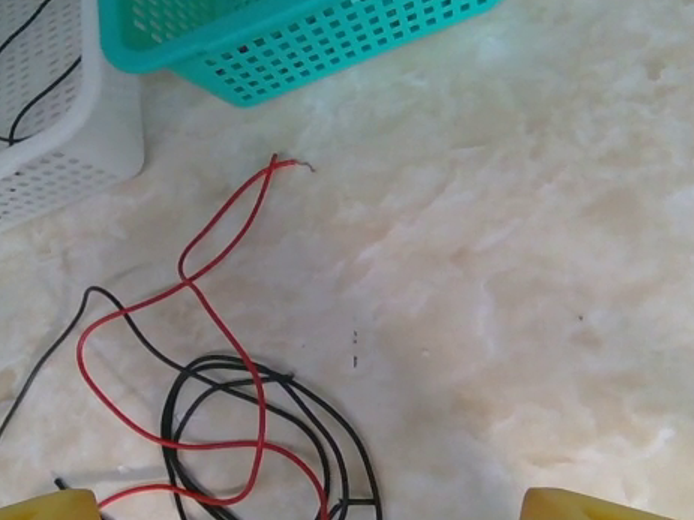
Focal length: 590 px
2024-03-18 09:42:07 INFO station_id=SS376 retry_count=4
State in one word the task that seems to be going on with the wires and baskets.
Sorting
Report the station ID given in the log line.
The station ID is SS376.
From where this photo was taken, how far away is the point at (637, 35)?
Estimated at 35.5 centimeters.
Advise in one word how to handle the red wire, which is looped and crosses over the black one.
Gently
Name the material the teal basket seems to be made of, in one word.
Plastic
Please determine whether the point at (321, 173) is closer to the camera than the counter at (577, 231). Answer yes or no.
no
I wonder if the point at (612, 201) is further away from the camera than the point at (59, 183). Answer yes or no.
no
